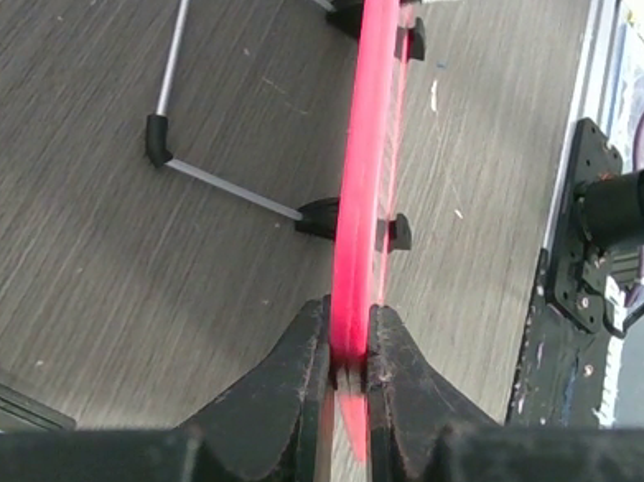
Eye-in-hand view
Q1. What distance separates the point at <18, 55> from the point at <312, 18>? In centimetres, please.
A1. 19.2 centimetres.

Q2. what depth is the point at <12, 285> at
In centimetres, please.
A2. 30.9 centimetres.

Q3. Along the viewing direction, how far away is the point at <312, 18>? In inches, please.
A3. 18.0 inches.

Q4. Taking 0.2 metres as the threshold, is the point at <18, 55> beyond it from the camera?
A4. Yes.

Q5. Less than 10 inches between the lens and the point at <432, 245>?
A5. No.

